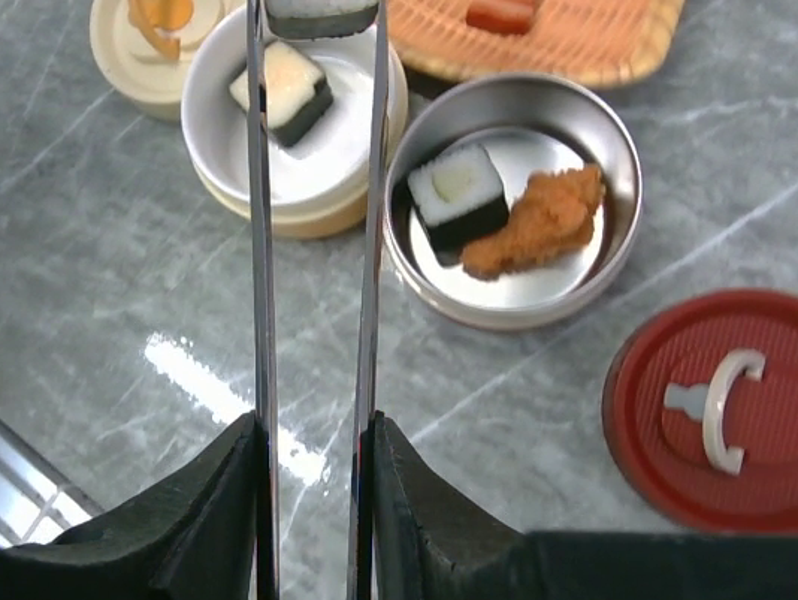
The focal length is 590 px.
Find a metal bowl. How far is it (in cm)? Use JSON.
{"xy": [537, 120], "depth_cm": 29.0}
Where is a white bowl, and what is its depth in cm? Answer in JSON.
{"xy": [314, 172], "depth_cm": 32.0}
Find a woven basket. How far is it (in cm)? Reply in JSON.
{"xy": [599, 44], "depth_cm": 28.2}
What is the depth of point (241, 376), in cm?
33.6
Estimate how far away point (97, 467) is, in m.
0.352
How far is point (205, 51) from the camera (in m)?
0.294
